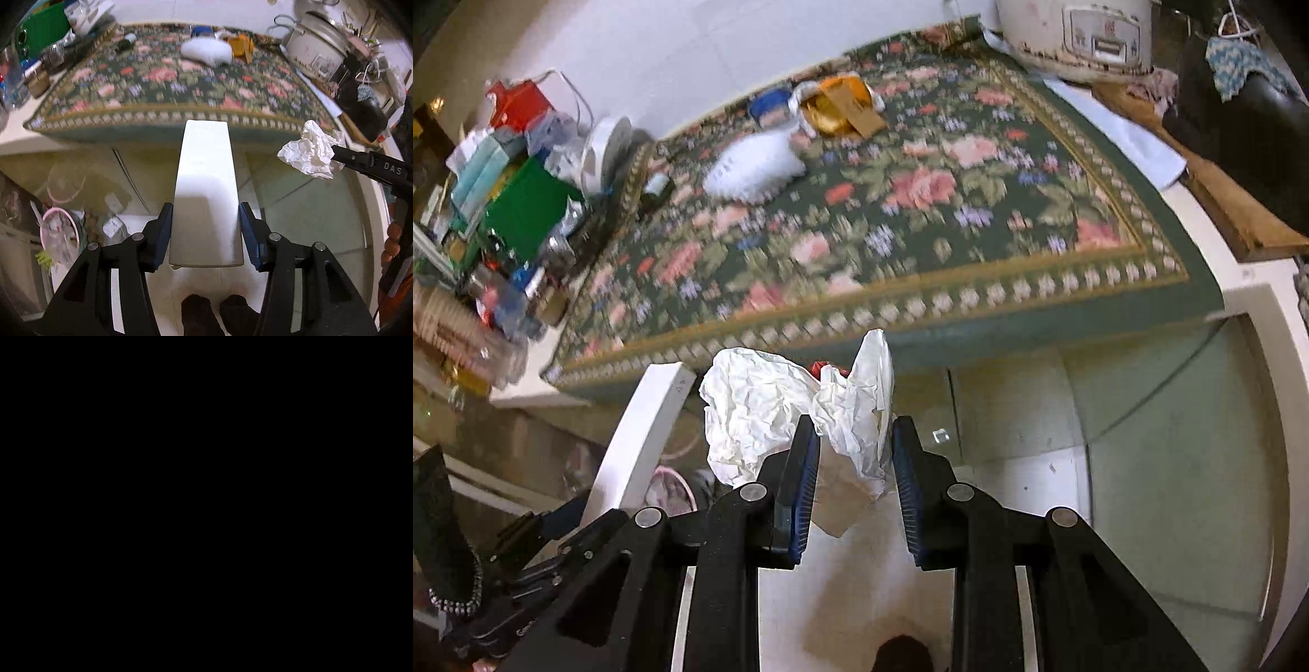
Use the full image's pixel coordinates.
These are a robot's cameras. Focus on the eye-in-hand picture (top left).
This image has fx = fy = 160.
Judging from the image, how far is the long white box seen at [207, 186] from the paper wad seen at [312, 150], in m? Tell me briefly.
0.124 m
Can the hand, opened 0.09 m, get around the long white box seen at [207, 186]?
Yes.
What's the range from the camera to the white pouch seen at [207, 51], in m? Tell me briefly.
About 0.270 m from the camera.
